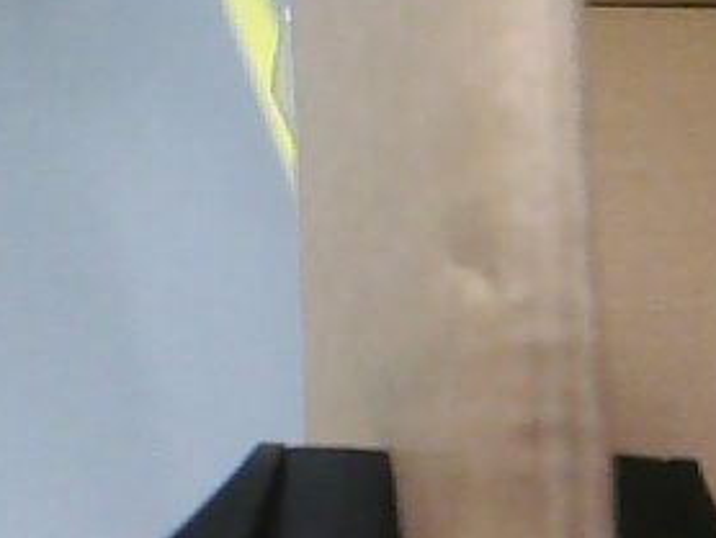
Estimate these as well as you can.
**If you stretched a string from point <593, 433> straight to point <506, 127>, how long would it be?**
0.9 inches.

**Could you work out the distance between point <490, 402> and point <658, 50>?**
10.3 inches.

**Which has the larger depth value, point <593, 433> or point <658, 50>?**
Point <658, 50>.

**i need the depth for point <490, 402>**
3.6 inches.

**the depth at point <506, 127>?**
3.7 inches.

